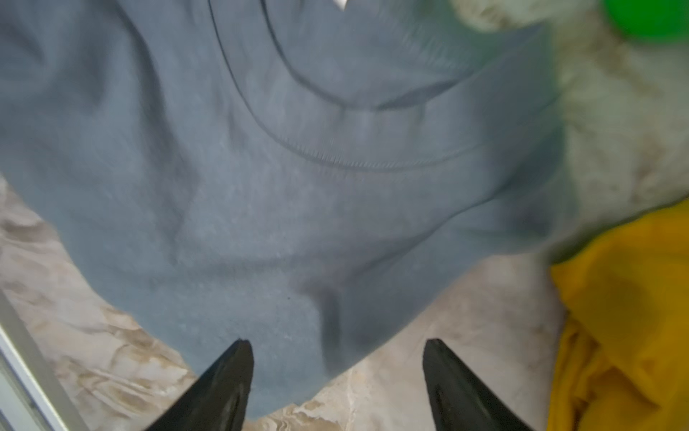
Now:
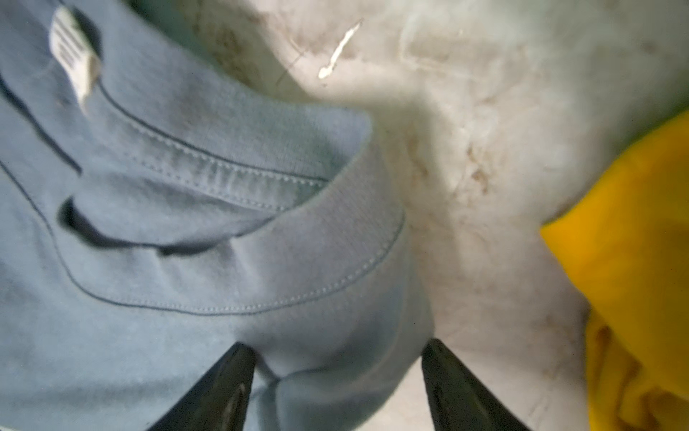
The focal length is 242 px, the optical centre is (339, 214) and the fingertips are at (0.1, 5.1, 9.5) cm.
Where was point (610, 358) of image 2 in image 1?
[574, 355]
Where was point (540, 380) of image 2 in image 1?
[526, 371]
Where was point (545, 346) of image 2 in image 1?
[534, 346]
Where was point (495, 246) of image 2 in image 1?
[523, 271]
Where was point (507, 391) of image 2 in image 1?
[504, 377]
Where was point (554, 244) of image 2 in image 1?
[557, 276]
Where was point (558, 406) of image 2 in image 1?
[533, 393]
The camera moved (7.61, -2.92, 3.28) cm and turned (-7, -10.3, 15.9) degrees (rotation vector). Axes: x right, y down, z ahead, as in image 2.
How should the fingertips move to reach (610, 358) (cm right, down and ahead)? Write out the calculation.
Same point in image 1: (574, 355)
Lens distortion: small
Without the rotation = (574, 355) rotated by (7, 10.3, -15.9) degrees = (695, 259)
Shift in y = 259 − 358 = -99 px
Pixels from centre = 259 − 214 = 45 px
Depth = (focal length × move down − pixels from centre × move ahead) / shift = (242 × (-2.92) − 45 × 3.28) / (-99) = (-706.64 − 147.6) / (-99) = -854.24 / (-99) = 8.6 cm
Right of the camera ≈ 9.7 cm
Down from the camera ≈ 4.8 cm
From the fingertips = (right, down, depth) − fingertips = (9.7, 4.8, 8.6) − (0.1, 5.1, 9.5) = (9.6, -0.3, -0.9) cm
Between the fingers? no
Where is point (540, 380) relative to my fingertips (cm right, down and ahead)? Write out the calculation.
Same point in image 1: (526, 371)
Lens distortion: small
Without the rotation = (526, 371) rotated by (7, 10.3, -15.9) degrees = (631, 288)
Shift in y = 288 − 380 = -92 px
Pixels from centre = 288 − 214 = 74 px
Depth = (focal length × move down − pixels from centre × move ahead) / shift = (242 × (-2.92) − 74 × 3.28) / (-92) = (-706.64 − 242.72) / (-92) = -949.36 / (-92) = 10.3 cm
Right of the camera ≈ 8.6 cm
Down from the camera ≈ 6.6 cm
From the fingertips = (right, down, depth) − fingertips = (8.6, 6.6, 10.3) − (0.1, 5.1, 9.5) = (8.5, 1.5, 0.8) cm
Between the fingers? no
